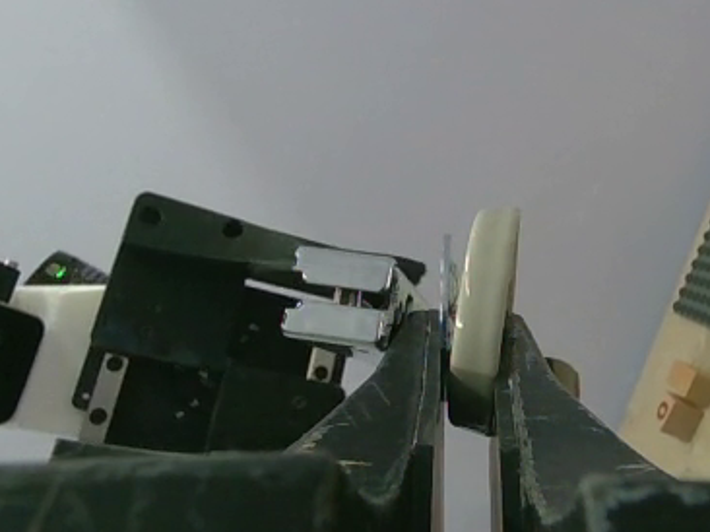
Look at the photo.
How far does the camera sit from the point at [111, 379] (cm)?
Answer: 30.0 cm
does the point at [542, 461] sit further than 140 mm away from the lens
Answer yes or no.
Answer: no
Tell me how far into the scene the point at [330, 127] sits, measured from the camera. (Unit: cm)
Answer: 84.0 cm
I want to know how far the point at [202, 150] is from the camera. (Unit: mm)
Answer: 840 mm
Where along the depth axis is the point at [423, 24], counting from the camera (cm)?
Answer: 83.5 cm
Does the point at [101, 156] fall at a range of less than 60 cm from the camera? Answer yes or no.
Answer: no
